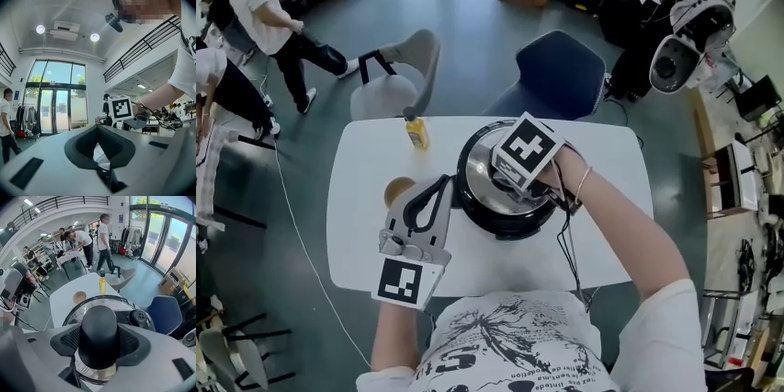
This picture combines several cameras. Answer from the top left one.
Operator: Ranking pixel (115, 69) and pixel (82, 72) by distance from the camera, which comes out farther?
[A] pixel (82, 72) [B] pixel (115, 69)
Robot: [A]
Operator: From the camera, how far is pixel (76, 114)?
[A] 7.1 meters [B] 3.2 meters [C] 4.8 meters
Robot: [B]
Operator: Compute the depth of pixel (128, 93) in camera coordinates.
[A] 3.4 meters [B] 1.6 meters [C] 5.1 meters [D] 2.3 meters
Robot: [C]
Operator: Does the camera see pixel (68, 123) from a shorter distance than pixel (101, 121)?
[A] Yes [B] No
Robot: [B]
